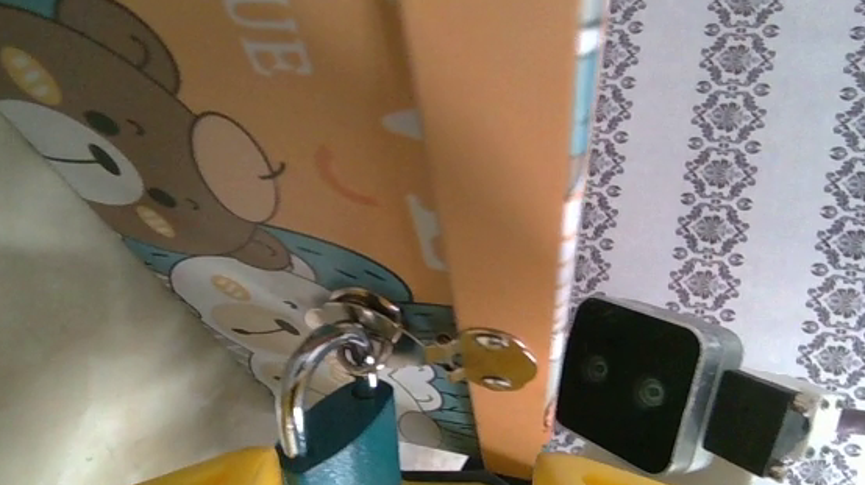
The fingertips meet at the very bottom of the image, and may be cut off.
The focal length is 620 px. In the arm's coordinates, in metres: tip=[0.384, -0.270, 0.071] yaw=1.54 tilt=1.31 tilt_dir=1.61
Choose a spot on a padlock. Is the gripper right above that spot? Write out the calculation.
Padlock: pixel (338, 448)
Going straight down, the gripper lands at: (313, 463)
Error right in the image ≈ 0.004 m
Error up in the image ≈ 0.001 m
Image right, in the arm's axes = (cos(yaw), sin(yaw)) = (cos(1.54), sin(1.54)) = (0.031, 1.000)
Image up, in the arm's axes = (-sin(yaw), cos(yaw)) = (-1.000, 0.031)
Move = error right · image right + error up · image up = 0.004 · (0.031, 1.000) + 0.001 · (-1.000, 0.031) = (-0.001, 0.004) m
New position = tip + move = (0.384, -0.270) + (-0.001, 0.004) = (0.383, -0.266) m
Length of the move = √((-0.001)² + 0.004²) = 0.004 m
Lined up (within 0.02 m)? 0.004 < 0.02, so yes
